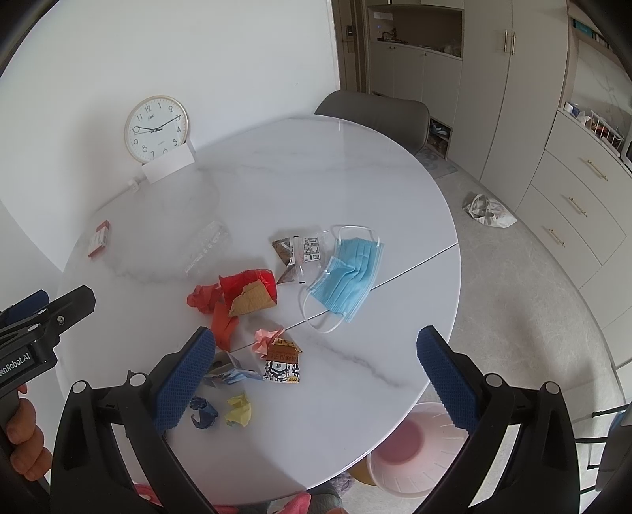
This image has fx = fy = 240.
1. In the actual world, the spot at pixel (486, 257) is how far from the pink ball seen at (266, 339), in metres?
Approx. 1.43 m.
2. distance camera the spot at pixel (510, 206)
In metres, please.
Approx. 1.36 m.
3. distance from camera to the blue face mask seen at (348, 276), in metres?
Approx. 0.38 m.
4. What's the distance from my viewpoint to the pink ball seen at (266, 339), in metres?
Approx. 0.33 m.
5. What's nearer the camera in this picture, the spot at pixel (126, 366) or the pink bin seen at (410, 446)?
The spot at pixel (126, 366).
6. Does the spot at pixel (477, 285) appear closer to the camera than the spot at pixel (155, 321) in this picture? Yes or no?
No.
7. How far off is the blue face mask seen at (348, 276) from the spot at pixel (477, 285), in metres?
Approx. 1.14 m.
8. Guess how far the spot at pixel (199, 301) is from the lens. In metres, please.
Approx. 0.36 m.
